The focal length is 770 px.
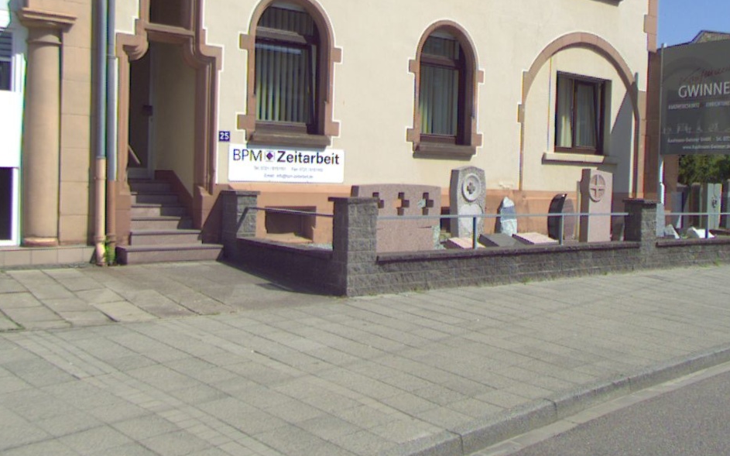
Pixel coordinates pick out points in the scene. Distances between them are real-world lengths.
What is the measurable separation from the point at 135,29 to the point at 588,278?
6866mm

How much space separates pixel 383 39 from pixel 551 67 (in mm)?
4369

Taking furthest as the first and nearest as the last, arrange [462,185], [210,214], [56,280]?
[462,185] > [210,214] > [56,280]

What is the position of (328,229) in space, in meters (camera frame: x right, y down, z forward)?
(-0.44, 0.01, 9.32)

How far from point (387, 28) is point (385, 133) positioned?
5.32ft

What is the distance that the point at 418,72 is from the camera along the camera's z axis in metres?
13.5

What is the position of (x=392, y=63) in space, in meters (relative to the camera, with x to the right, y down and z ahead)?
(0.47, -2.71, 13.09)

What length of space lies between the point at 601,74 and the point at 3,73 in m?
11.5

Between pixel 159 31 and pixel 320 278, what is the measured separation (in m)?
4.16

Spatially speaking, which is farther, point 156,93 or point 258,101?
point 258,101

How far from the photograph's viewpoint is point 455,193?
11.6m

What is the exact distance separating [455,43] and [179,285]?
22.9 ft

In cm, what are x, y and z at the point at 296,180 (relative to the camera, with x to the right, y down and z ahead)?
(-103, -69, 1141)

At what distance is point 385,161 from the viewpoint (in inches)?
488

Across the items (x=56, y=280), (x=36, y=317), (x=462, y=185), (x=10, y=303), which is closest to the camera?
(x=36, y=317)

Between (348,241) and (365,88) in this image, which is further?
(365,88)

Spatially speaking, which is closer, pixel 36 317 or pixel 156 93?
pixel 36 317

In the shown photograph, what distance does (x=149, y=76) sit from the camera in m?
10.6

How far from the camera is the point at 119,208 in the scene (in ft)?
34.0

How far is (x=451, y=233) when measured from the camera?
11611 millimetres

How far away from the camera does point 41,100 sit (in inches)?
358

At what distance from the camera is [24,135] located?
9.05 meters

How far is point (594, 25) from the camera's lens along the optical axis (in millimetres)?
15374
